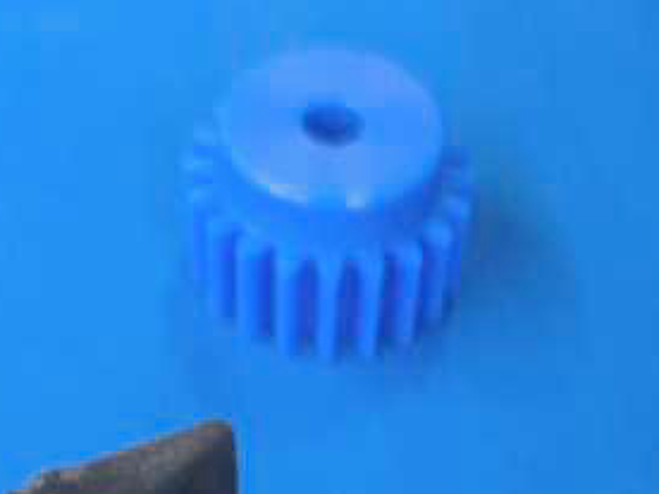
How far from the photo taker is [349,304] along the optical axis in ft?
1.123

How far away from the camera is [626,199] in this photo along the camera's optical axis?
38.9 cm

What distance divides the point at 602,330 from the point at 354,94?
0.080m

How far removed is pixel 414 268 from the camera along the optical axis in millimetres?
333

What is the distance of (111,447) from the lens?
1.082 feet

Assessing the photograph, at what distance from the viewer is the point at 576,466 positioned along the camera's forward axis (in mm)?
330

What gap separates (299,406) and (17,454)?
6.0 centimetres

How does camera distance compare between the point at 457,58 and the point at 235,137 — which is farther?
the point at 457,58

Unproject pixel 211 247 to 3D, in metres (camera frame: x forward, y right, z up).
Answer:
(0.337, -0.025, 0.000)

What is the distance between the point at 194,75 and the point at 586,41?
108 mm

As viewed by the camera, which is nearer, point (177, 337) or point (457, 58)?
point (177, 337)

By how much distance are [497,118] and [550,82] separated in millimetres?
22

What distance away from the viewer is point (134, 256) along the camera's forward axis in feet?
1.208

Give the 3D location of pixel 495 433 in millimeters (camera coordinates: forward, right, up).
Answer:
(336, 36, -41)

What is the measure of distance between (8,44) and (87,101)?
0.030 m

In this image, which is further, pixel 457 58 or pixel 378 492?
pixel 457 58

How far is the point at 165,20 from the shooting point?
0.428 meters

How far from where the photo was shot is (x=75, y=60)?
41.5cm

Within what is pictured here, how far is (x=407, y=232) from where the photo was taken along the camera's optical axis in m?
0.333

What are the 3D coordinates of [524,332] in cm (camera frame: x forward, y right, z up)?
(35.7, 4.5, -2.0)

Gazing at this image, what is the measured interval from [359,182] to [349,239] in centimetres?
1.2
